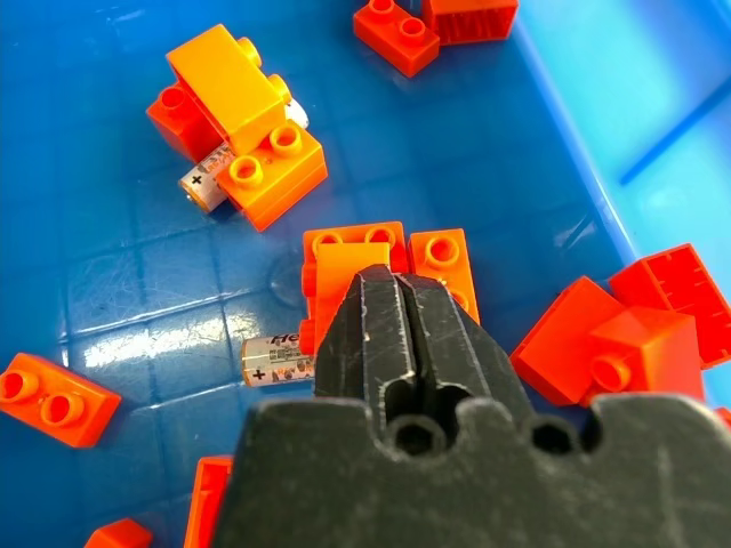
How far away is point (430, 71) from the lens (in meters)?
0.17

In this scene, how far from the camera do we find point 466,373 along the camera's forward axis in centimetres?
6.7

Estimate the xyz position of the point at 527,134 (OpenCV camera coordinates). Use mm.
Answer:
(58, -49, 157)

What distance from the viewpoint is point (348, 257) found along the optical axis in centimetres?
11.2

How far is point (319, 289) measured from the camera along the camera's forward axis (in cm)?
10.9

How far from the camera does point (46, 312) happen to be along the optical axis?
0.14 metres

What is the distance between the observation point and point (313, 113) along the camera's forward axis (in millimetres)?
163

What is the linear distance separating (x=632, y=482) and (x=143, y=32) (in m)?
0.21

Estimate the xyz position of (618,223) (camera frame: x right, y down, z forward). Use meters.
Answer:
(0.082, -0.016, 0.143)

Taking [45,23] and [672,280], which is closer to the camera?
[672,280]

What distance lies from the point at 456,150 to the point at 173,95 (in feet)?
0.31

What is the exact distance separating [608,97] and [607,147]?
0.02 meters

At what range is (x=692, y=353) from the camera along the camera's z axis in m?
0.11

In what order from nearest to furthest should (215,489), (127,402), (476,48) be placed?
1. (215,489)
2. (127,402)
3. (476,48)

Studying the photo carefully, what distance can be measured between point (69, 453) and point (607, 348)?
0.485ft

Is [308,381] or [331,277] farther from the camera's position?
[308,381]

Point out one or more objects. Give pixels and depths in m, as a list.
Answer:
- labelled battery [279, 355]: 0.122 m

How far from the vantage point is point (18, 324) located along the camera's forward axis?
139mm
